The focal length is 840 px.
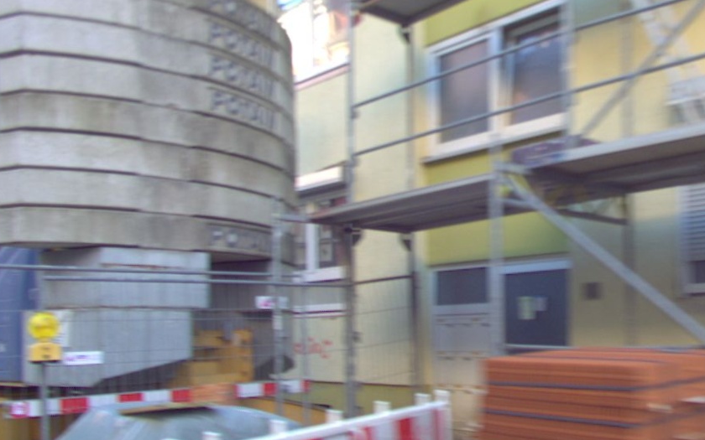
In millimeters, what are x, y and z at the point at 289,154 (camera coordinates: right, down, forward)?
(-575, -593, 8402)

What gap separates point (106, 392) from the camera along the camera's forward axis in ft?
22.2

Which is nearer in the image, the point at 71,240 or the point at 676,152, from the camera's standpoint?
the point at 676,152

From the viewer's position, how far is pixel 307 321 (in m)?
7.37

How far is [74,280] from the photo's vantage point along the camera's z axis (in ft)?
20.8

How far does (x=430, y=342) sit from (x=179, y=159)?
3024mm

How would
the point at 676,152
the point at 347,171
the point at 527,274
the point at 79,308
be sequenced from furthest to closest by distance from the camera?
1. the point at 347,171
2. the point at 527,274
3. the point at 79,308
4. the point at 676,152

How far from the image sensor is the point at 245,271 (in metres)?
8.15

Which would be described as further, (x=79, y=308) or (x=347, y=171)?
(x=347, y=171)

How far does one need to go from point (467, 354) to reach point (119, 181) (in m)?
3.56

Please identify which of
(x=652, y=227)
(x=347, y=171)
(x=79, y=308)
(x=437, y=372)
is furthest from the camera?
(x=347, y=171)

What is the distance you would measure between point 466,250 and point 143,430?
3.90m

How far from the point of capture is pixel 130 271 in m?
6.91

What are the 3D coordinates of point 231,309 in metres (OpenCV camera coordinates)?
(-1.12, 0.84, 8.14)

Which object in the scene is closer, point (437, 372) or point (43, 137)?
point (43, 137)

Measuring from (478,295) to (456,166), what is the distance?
137 cm

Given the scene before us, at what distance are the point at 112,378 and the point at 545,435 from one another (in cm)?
369

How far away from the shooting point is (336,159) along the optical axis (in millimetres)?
10005

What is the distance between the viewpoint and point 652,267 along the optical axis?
6.41 meters

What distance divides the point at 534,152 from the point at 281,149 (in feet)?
9.10

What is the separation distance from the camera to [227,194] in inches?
295

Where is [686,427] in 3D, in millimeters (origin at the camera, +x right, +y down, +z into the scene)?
(1460, 879, 3440)

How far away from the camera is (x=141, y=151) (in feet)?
23.2
